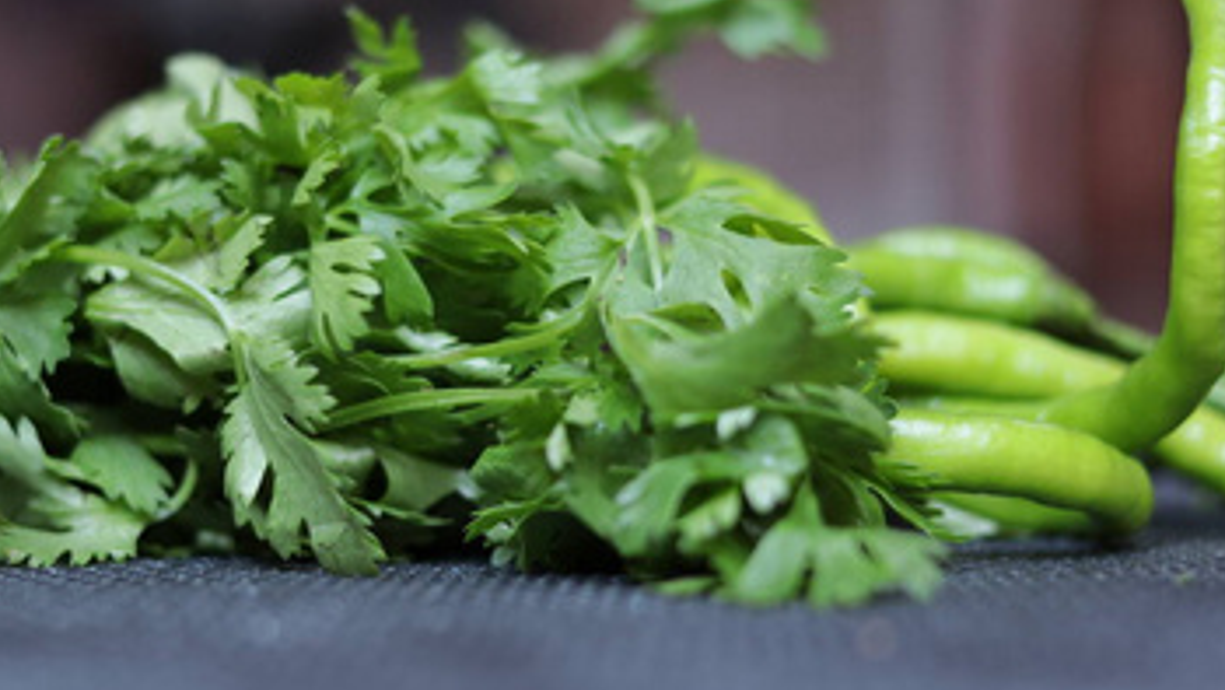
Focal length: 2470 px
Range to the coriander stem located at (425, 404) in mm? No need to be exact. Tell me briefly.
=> I'd estimate 355 millimeters.
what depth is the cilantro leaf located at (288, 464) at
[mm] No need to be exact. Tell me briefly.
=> I'd say 348 millimeters.
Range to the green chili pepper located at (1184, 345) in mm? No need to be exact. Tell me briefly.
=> Close to 364 millimeters.
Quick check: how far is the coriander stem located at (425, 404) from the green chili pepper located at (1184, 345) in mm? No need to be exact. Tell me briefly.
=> It comes to 113 millimeters.
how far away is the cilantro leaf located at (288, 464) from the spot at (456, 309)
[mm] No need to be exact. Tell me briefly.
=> roughly 39 millimeters
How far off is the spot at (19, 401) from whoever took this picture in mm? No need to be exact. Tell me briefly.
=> 370 millimeters, roughly.
